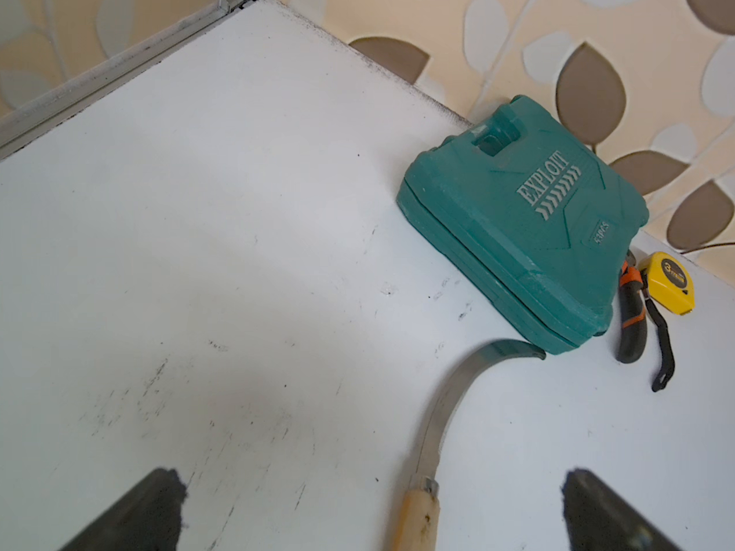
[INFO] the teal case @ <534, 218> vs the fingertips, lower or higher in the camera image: higher
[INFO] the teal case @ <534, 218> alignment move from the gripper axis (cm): right 13.5 and down 2.3
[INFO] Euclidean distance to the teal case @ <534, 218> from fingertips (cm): 28.0
